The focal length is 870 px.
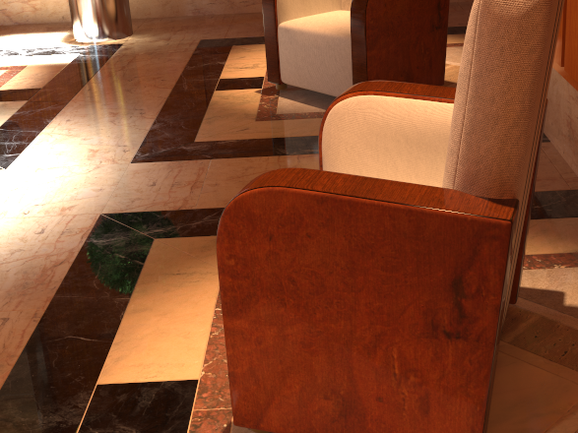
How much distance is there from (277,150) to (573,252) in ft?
4.57

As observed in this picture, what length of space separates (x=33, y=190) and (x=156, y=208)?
55 cm

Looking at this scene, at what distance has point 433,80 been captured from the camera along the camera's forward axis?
13.5 ft

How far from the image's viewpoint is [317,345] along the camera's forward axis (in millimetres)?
1717

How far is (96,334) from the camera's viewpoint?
2343 mm

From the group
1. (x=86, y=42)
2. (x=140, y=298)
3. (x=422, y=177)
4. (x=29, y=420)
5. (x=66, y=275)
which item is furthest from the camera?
(x=86, y=42)

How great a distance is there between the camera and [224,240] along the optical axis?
1695 mm

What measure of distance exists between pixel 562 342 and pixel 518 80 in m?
0.92

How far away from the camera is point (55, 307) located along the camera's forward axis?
249cm

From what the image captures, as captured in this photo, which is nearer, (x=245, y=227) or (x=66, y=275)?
(x=245, y=227)

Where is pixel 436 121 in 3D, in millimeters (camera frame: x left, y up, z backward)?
(-357, 230, -2086)

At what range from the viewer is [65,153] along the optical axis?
3711 mm

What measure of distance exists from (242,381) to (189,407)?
26 centimetres

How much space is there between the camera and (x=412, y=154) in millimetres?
2147

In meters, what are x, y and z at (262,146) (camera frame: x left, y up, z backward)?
(0.11, 0.29, -3.63)

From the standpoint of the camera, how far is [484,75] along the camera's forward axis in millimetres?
1473

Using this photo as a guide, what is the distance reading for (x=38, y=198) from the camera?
3.26m

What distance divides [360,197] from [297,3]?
9.37ft

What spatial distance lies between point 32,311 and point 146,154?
126 centimetres

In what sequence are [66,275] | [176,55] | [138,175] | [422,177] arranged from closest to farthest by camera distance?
[422,177] → [66,275] → [138,175] → [176,55]

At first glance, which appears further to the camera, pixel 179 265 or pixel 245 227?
pixel 179 265

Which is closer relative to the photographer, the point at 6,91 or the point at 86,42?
the point at 6,91

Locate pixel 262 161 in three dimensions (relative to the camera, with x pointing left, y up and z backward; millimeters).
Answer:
(105, 217, -3457)
